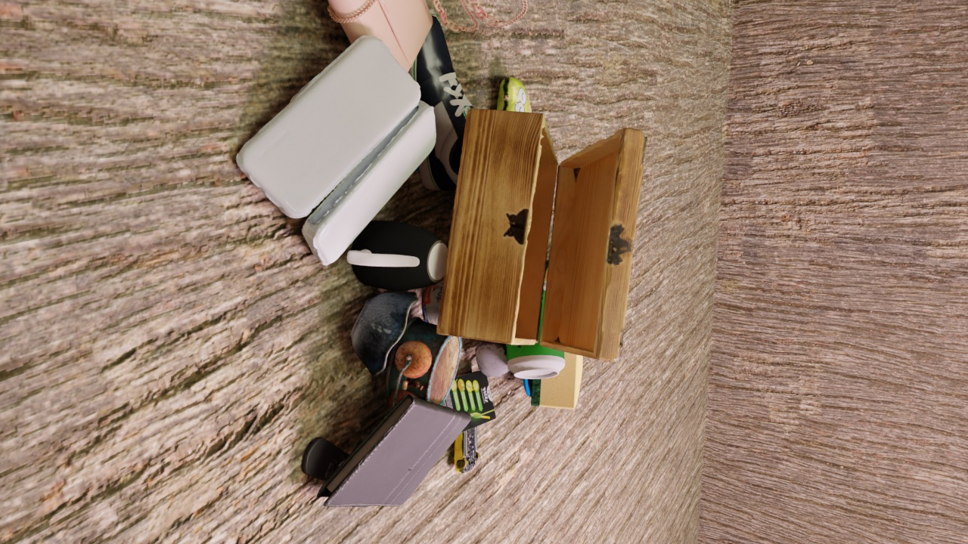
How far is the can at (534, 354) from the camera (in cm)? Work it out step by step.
Edges: (542, 292), (542, 378)
Actual size across the view ≈ 13.3 cm
Size in the image = 378 - 292 = 86 px
Focal length ≈ 690 px
Depth = focal length * actual size / size in the image = 690 * 13.3 / 86 = 106.7 cm
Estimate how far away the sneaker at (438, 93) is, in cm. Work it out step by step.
Edges: (433, 15), (449, 190)
Actual size across the view ≈ 22.9 cm
Size in the image = sqrt((449 - 433)^2 + (190 - 15)^2) = 176 px
Depth = focal length * actual size / size in the image = 690 * 22.9 / 176 = 89.8 cm
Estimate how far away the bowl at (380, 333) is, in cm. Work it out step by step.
Edges: (413, 292), (370, 372)
Actual size across the view ≈ 11.0 cm
Size in the image = sqrt((413 - 370)^2 + (372 - 292)^2) = 91 px
Depth = focal length * actual size / size in the image = 690 * 11.0 / 91 = 83.4 cm
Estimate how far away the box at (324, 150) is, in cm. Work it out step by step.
Edges: (279, 208), (418, 83)
Actual size across the view ≈ 20.0 cm
Size in the image = sqrt((418 - 279)^2 + (208 - 83)^2) = 187 px
Depth = focal length * actual size / size in the image = 690 * 20.0 / 187 = 73.8 cm
